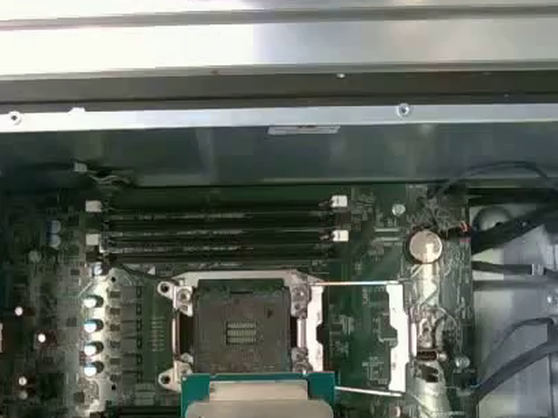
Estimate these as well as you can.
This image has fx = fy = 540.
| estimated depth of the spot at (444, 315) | 338 millimeters |
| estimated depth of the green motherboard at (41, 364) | 313 millimeters |
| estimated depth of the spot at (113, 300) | 323 millimeters |
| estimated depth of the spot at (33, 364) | 313 millimeters |
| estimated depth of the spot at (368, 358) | 330 millimeters |
